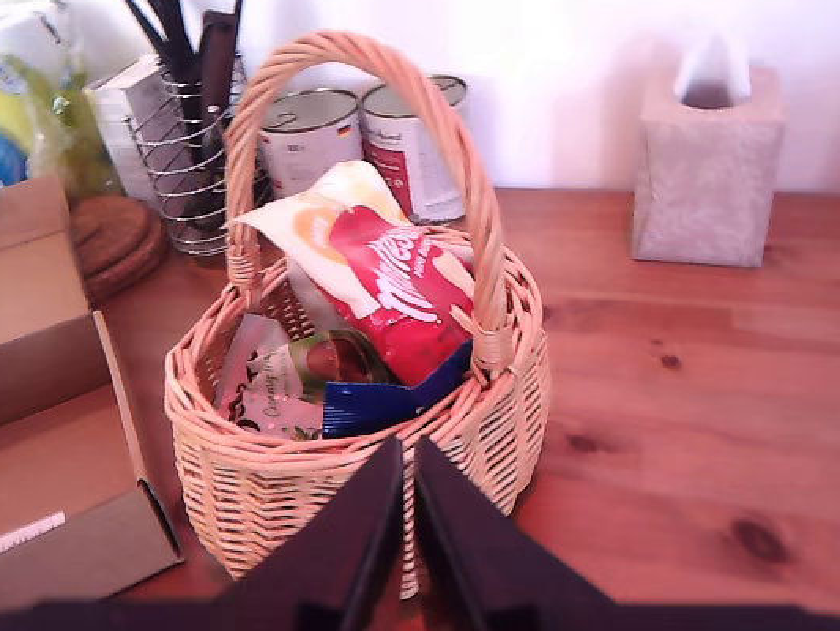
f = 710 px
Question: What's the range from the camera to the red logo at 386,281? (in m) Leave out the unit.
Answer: 0.352

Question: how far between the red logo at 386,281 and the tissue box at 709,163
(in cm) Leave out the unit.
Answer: 30.9

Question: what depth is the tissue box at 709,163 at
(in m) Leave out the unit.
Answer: 0.528

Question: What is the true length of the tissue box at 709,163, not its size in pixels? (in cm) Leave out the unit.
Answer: 17.4

